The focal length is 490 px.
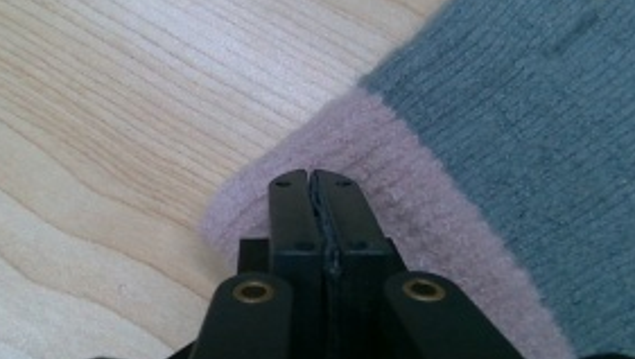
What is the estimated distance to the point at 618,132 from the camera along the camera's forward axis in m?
0.114

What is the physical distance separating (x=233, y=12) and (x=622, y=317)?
119mm

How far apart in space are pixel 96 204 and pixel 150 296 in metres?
0.028

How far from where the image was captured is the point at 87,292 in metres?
0.118

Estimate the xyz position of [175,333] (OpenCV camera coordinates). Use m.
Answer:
(-0.035, 0.038, 0.117)

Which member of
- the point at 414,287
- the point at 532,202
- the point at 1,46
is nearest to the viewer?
the point at 414,287

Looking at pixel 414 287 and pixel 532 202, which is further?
pixel 532 202

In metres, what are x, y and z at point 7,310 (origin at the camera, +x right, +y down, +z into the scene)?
(-0.077, 0.033, 0.115)

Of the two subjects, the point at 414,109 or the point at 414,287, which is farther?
the point at 414,109

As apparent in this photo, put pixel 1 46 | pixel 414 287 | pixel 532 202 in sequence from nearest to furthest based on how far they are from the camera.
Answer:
pixel 414 287 < pixel 532 202 < pixel 1 46

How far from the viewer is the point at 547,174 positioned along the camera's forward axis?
11.1cm

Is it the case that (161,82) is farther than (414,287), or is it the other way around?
(161,82)

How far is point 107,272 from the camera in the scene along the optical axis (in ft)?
0.391

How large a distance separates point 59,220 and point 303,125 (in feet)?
0.224

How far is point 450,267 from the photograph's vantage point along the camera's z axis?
0.346 ft

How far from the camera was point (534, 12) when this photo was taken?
0.136 m

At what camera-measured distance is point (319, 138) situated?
118 mm

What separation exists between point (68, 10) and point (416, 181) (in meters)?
0.110

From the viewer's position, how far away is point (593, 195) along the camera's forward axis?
109 millimetres

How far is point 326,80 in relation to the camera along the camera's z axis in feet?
0.448

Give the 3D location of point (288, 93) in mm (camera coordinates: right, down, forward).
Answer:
(-8, -24, 135)

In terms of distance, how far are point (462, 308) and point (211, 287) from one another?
0.229ft

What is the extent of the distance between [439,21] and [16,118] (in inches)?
4.73
